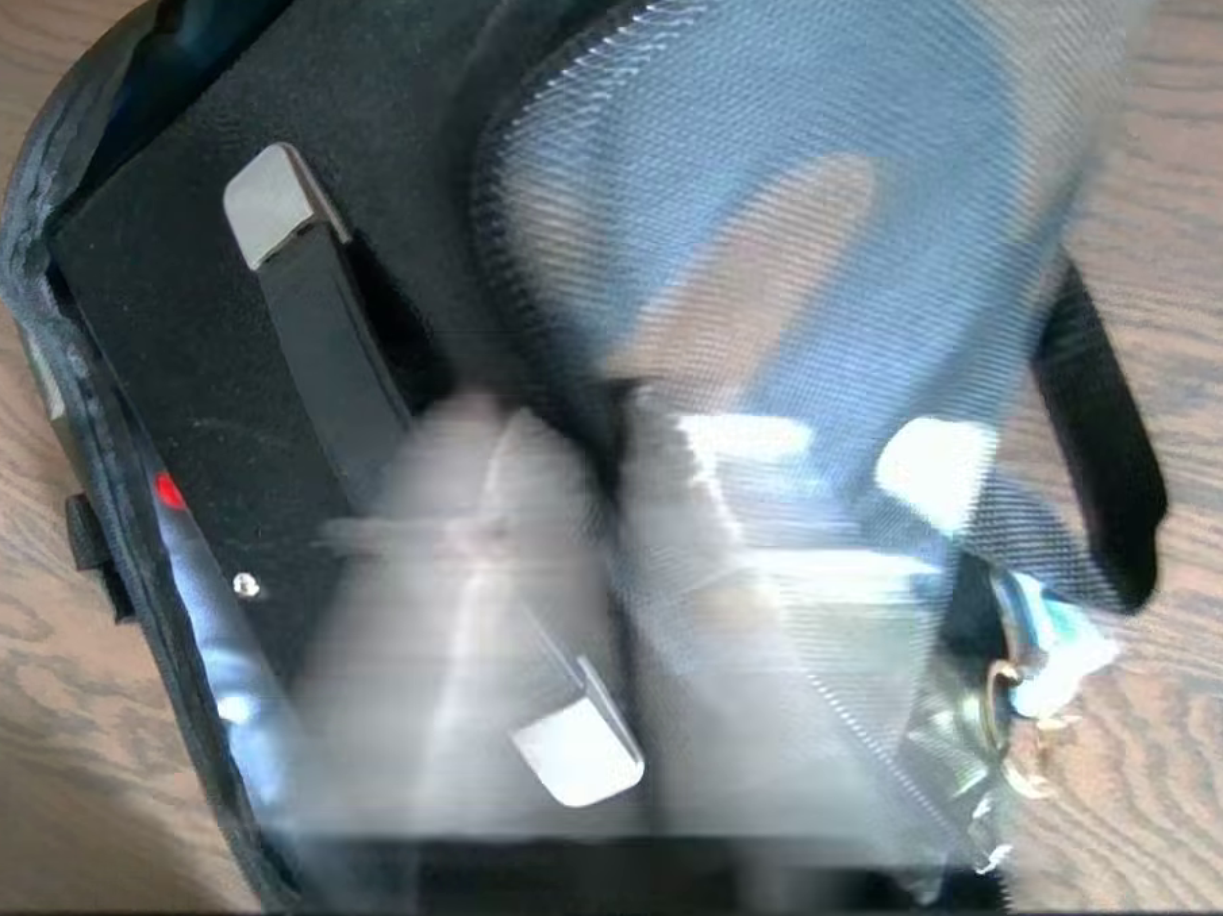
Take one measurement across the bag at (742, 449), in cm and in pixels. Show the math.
True size ≈ 36.8 cm
Edge pixels: (68, 449), (1149, 449)
Size in pixels = 1149 - 68 = 1081 px
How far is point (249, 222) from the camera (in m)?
0.234
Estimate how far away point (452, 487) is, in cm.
20.9
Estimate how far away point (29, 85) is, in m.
0.471
